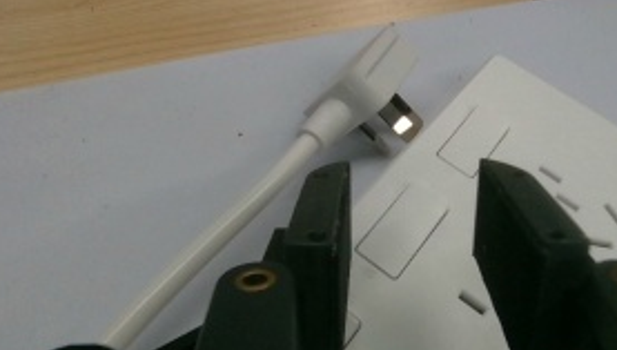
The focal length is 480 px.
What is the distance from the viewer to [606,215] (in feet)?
0.470

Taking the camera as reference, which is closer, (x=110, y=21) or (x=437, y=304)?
(x=437, y=304)

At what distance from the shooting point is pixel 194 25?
243mm

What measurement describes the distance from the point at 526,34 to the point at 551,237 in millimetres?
198

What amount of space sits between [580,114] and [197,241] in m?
0.140

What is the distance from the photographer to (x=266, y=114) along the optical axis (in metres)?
0.187

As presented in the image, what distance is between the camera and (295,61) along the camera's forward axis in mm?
204

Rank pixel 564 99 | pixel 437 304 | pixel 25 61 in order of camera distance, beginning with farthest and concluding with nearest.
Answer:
1. pixel 25 61
2. pixel 564 99
3. pixel 437 304

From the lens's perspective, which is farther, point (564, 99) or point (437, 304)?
point (564, 99)

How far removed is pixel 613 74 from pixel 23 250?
0.256 meters

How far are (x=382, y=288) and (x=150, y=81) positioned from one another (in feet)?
0.401

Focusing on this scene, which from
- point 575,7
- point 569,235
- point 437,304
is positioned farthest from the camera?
point 575,7

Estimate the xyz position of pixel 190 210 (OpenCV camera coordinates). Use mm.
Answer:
(-37, 11, 160)

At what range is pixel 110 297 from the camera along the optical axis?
0.142 meters

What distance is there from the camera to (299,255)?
2.90 inches

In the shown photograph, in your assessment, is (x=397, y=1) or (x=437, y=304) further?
(x=397, y=1)

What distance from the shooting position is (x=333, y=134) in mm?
155

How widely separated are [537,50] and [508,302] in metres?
0.187

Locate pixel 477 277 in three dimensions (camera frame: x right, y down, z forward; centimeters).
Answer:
(4.6, 2.8, 12.7)

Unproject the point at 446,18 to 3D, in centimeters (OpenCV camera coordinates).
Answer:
(6.9, -7.8, 23.3)

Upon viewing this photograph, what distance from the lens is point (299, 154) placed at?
146mm

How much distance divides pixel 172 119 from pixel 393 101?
0.265 feet

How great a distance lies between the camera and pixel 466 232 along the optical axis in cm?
13.5
